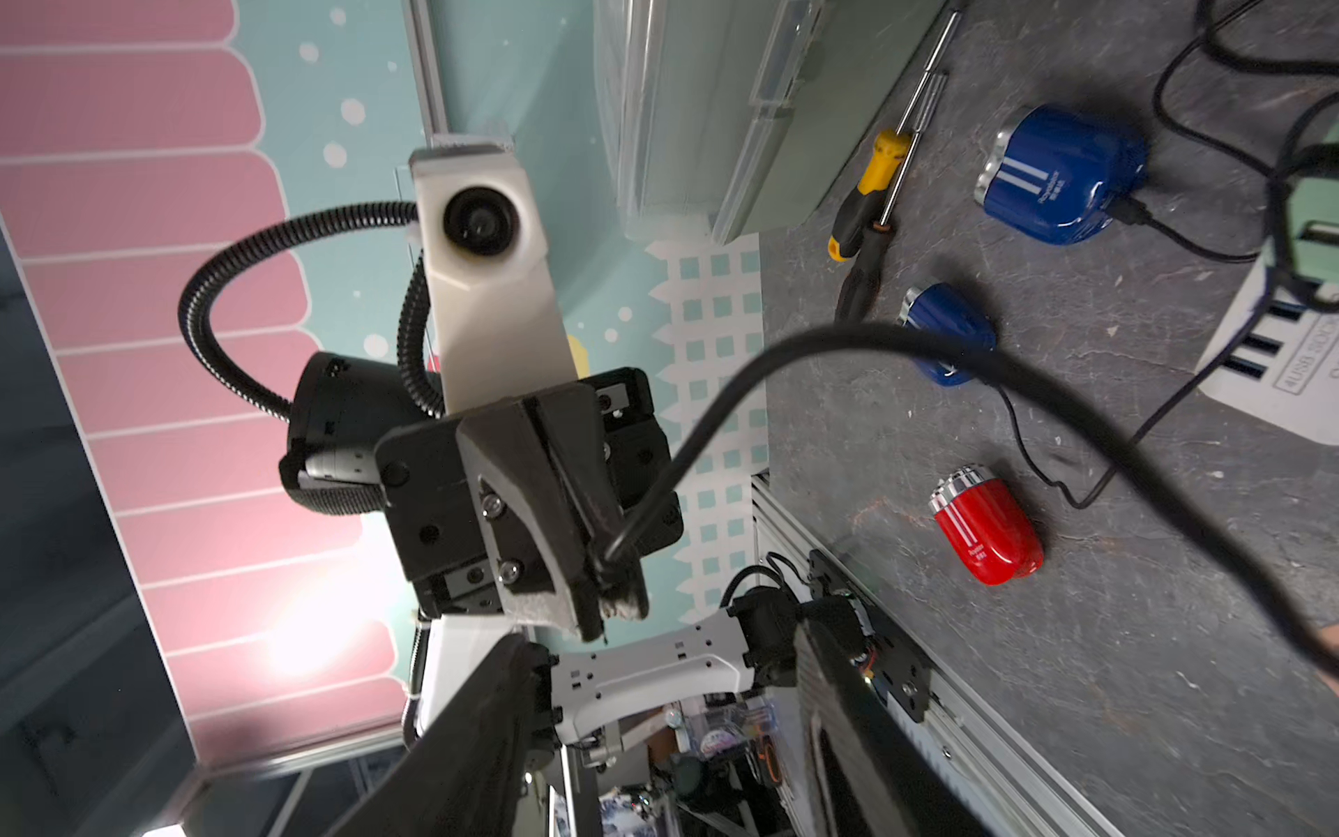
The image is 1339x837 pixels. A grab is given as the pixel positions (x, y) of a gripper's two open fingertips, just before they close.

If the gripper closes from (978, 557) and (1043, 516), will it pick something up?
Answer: Yes

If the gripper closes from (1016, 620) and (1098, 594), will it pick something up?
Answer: No

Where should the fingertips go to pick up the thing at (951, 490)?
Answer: [[963, 462], [1034, 589]]

